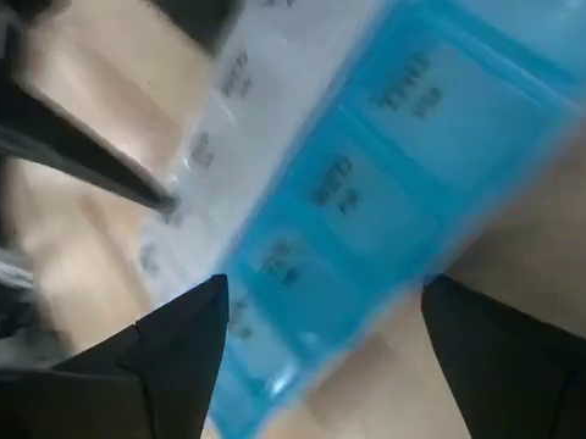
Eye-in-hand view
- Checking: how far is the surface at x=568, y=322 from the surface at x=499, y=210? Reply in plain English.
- About 3 cm, straight-line.
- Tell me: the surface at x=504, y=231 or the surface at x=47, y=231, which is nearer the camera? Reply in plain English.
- Should be the surface at x=504, y=231.
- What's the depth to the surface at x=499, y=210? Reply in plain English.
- Roughly 10 cm from the viewpoint.
